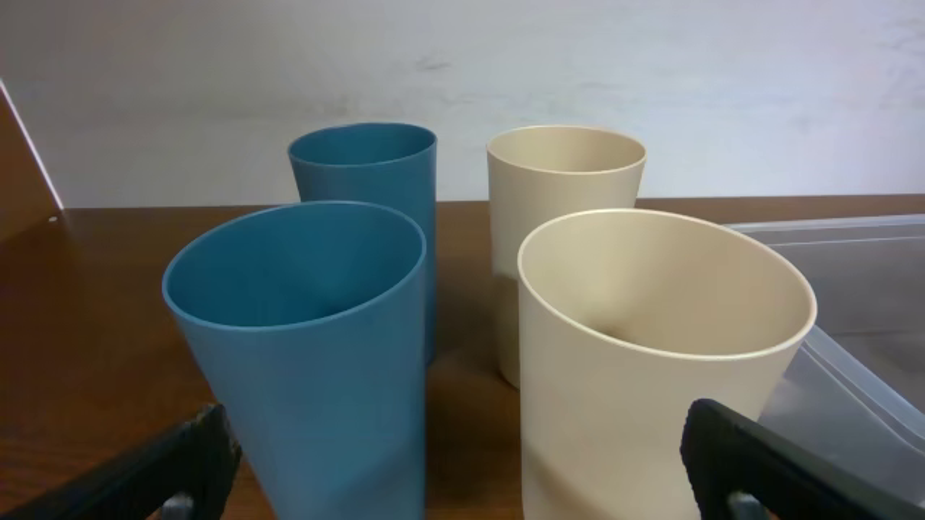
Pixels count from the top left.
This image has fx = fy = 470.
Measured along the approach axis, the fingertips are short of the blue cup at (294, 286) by 11.1 centimetres.
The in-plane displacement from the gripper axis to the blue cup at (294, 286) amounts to 7.5 centimetres left and 3.0 centimetres down.
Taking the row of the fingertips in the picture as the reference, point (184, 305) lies above it.
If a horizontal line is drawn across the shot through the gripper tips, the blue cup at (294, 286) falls above it.
